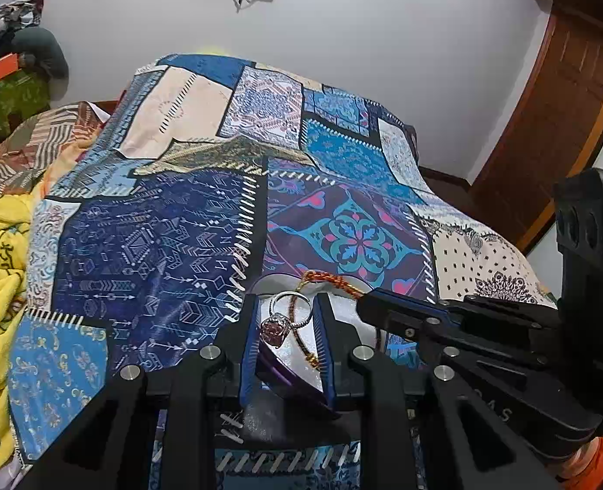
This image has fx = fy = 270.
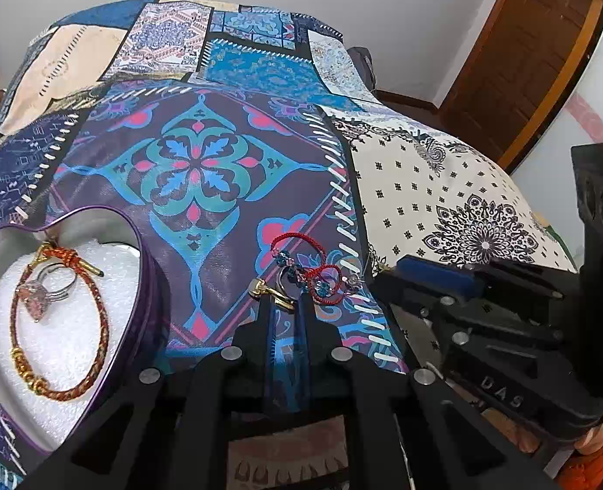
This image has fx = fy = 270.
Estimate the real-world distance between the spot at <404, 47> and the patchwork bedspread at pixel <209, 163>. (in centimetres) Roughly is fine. 183
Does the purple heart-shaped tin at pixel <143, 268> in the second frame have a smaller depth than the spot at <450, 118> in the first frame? Yep
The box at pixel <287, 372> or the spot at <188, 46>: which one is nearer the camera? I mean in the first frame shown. box at pixel <287, 372>
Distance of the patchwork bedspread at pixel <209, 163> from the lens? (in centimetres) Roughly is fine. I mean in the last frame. 14
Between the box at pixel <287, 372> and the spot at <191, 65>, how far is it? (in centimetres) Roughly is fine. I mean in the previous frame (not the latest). 66
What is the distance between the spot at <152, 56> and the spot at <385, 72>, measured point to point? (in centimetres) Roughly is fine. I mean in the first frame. 128
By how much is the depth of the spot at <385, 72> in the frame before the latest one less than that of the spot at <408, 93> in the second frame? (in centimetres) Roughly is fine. 42
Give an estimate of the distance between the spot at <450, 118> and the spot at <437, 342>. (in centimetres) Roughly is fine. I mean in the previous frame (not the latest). 196
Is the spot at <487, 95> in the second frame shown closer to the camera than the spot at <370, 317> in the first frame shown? Nope
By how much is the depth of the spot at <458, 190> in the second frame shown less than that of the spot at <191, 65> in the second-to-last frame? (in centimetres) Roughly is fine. 27
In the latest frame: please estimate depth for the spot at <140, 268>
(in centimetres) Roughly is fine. 8
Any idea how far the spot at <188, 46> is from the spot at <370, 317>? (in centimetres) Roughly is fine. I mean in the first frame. 145
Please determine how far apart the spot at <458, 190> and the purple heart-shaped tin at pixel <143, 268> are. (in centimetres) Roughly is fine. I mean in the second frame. 26
